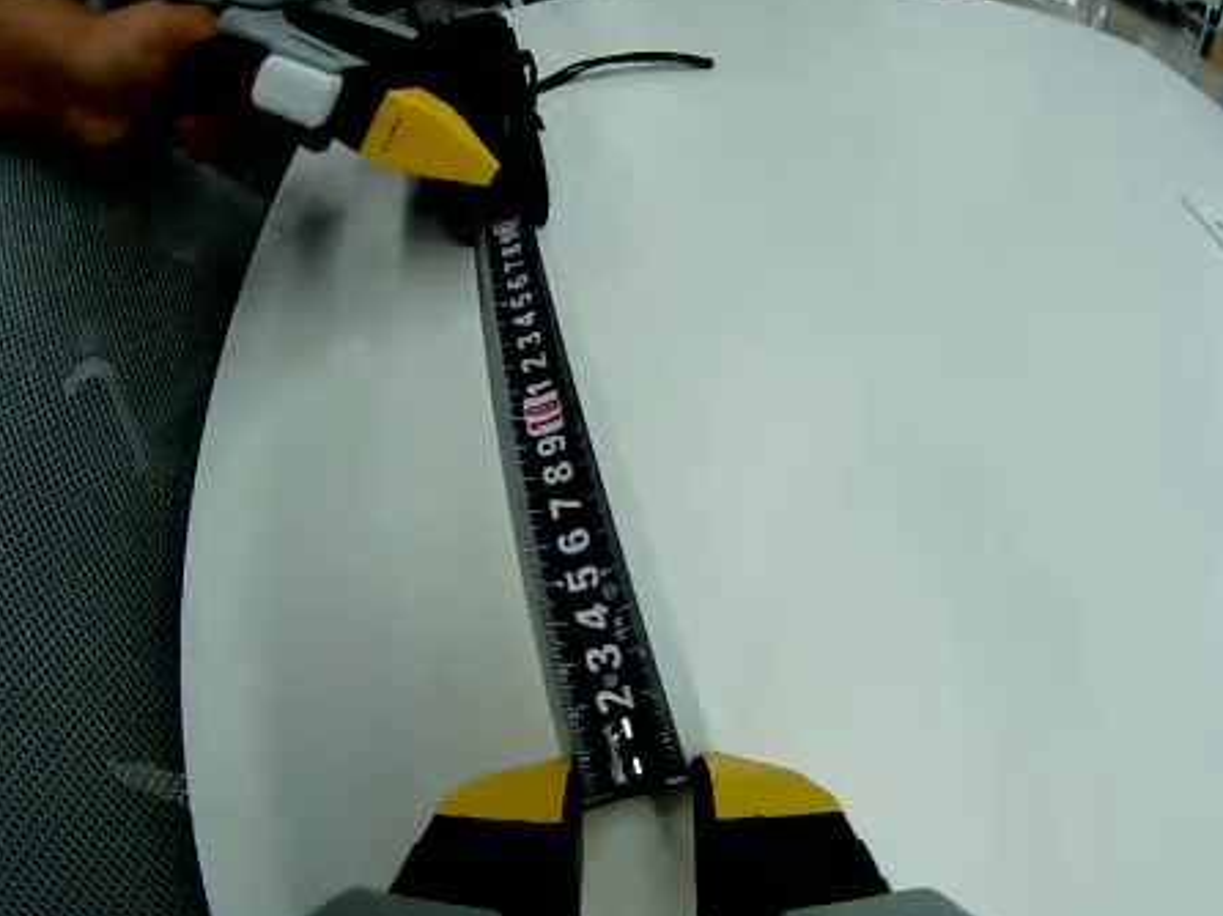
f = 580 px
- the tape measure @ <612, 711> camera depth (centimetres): 11.9
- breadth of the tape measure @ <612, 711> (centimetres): 2.4
